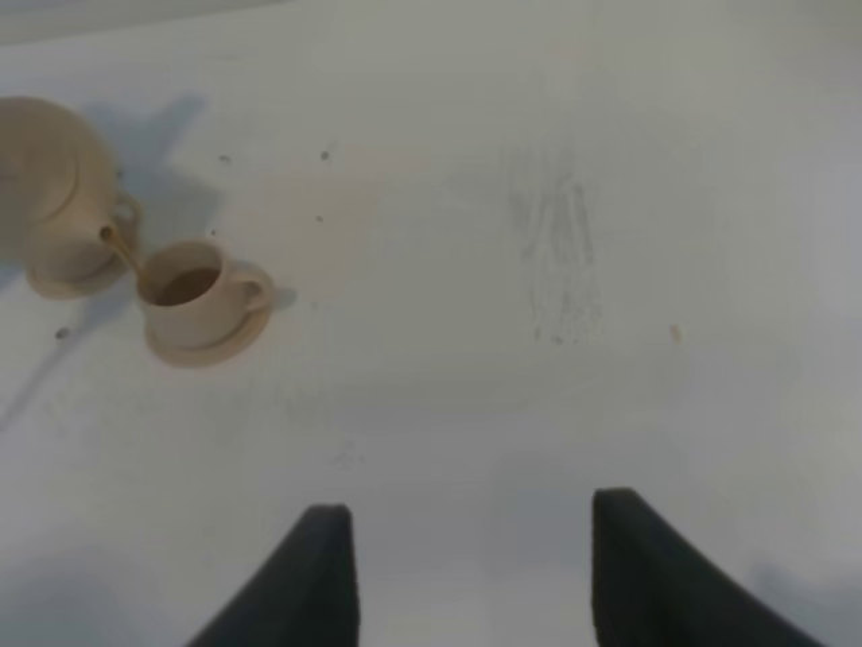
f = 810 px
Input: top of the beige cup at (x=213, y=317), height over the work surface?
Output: It reaches 4.3 cm.
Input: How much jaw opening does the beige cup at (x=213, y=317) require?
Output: It measures about 7.0 cm.
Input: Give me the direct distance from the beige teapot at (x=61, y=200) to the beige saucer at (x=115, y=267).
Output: Close to 6.9 cm.
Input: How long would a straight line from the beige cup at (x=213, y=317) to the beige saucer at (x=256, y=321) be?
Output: Looks like 3.4 cm.
